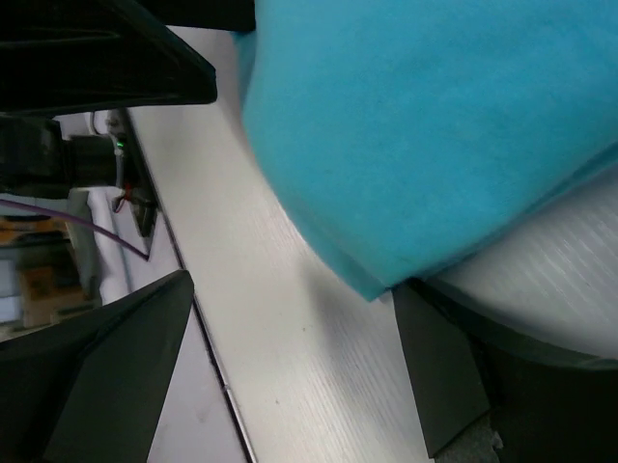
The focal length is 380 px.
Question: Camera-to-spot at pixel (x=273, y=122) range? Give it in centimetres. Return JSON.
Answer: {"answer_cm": 12.8}

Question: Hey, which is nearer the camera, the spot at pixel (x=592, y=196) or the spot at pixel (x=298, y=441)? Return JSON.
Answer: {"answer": "spot at pixel (x=592, y=196)"}

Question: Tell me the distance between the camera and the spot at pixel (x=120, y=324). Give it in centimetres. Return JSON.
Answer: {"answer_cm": 9.2}

